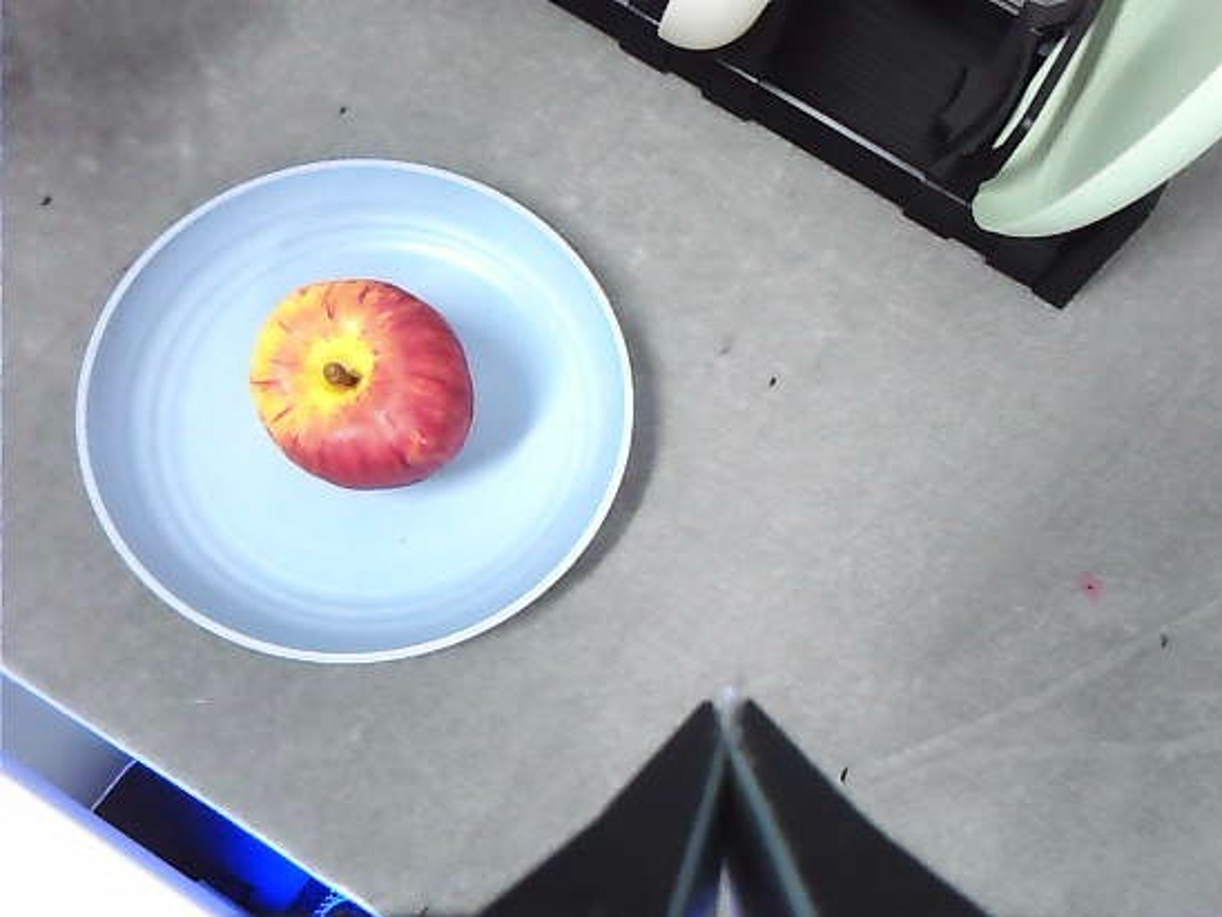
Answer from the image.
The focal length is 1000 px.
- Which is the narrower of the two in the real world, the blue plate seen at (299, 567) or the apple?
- The apple.
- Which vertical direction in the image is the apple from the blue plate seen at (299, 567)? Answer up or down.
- Up.
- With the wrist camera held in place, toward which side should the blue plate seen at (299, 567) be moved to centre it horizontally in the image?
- Right.
